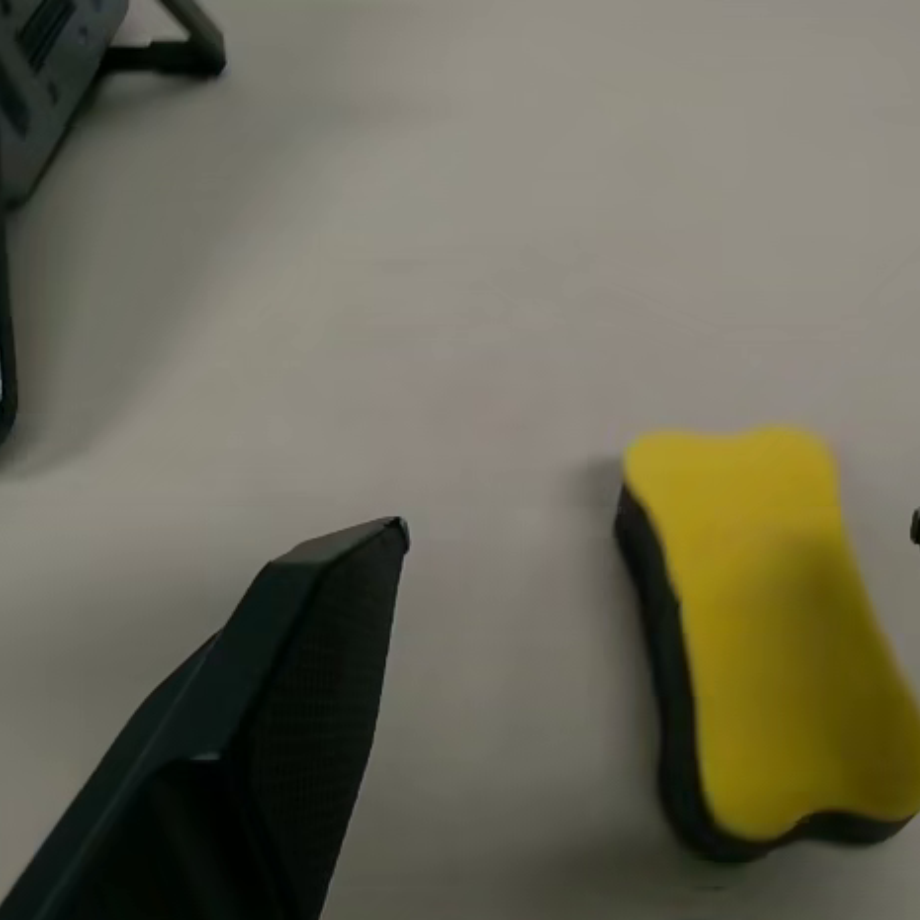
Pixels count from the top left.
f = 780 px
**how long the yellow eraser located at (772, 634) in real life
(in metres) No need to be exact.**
0.07 metres.

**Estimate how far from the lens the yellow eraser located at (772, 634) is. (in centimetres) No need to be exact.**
11 centimetres.

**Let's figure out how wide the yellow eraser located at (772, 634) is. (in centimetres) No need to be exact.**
3 centimetres.

